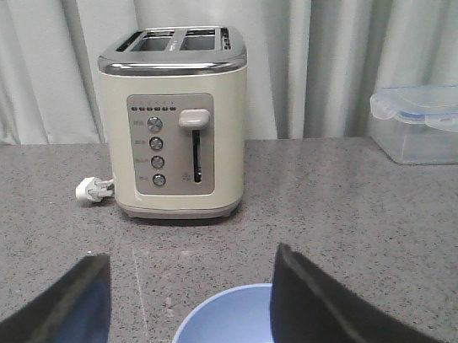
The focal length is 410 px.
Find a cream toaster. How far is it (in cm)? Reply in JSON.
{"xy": [174, 82], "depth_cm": 38.2}
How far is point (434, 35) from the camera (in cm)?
63.1
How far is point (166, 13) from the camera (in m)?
0.607
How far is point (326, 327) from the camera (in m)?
0.084
